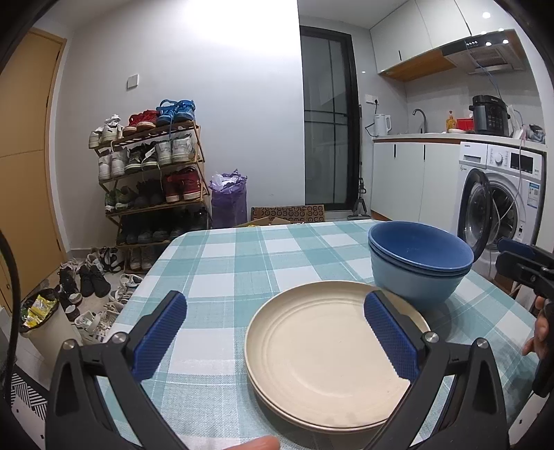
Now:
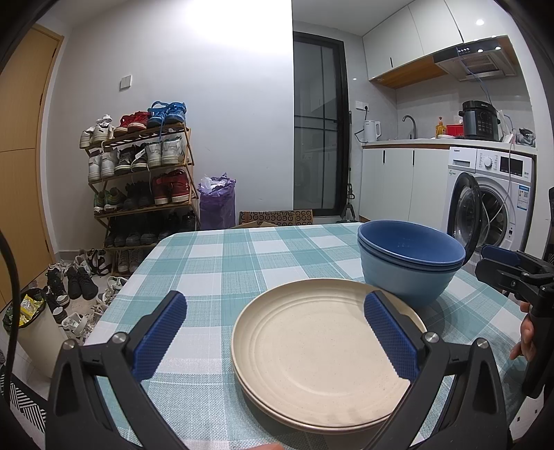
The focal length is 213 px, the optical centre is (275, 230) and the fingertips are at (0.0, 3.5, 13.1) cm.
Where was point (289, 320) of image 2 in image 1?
[301, 322]
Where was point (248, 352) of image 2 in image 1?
[260, 354]
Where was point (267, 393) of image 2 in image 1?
[276, 393]
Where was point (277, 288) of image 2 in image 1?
[289, 290]
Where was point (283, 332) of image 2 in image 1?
[294, 334]
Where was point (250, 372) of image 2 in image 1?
[262, 374]
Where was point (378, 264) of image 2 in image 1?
[387, 268]
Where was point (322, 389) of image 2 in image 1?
[329, 390]
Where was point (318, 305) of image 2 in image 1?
[329, 307]
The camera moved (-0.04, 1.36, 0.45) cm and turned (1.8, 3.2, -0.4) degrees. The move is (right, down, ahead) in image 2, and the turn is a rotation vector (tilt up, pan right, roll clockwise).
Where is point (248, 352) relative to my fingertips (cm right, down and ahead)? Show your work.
Same point in image 1: (260, 354)
Lens distortion: too large to triangulate
Depth ≈ 17.7 cm
Right of the camera ≈ -2.6 cm
Down from the camera ≈ 11.7 cm
Offset = (right, down, depth) - fingertips = (-2.6, 11.7, 17.7) - (0.0, 3.5, 13.1) = (-2.6, 8.2, 4.6) cm
Is that point where the fingertips would close? no
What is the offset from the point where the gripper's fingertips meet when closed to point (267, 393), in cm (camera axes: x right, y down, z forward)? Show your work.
Same point in image 1: (276, 393)
Lens distortion: too large to triangulate
Depth ≈ 13.6 cm
Right of the camera ≈ -0.7 cm
Down from the camera ≈ 13.3 cm
Offset = (right, down, depth) - fingertips = (-0.7, 13.3, 13.6) - (0.0, 3.5, 13.1) = (-0.7, 9.8, 0.5) cm
Is that point where the fingertips would close? no
